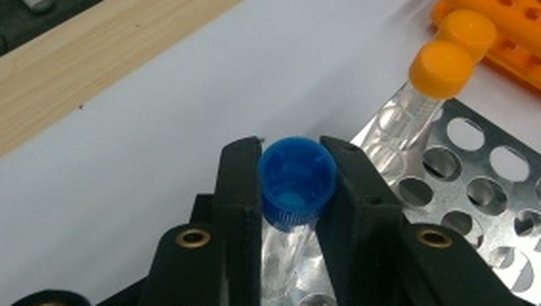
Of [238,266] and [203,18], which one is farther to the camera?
[203,18]

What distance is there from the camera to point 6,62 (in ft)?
1.03

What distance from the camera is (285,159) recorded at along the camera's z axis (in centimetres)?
9.8

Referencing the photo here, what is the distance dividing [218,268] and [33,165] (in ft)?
0.78

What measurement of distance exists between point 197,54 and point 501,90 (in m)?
0.23

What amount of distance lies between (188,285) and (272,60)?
269 millimetres

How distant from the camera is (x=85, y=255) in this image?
231 millimetres

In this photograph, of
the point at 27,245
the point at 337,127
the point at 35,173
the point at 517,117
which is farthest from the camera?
the point at 517,117

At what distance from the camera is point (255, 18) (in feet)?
1.09

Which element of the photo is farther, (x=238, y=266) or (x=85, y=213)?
(x=85, y=213)

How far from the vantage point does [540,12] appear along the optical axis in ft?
0.98

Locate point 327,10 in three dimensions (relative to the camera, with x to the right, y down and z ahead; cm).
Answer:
(4.7, -11.9, 34.6)

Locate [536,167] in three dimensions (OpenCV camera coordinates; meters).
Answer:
(0.126, 0.007, 0.202)

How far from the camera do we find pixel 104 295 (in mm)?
222

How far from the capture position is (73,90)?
308 mm

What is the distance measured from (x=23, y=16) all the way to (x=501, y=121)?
4.300ft

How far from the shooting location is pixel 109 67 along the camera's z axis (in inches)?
12.67

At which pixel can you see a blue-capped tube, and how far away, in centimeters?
(297, 180), 10.0 centimeters
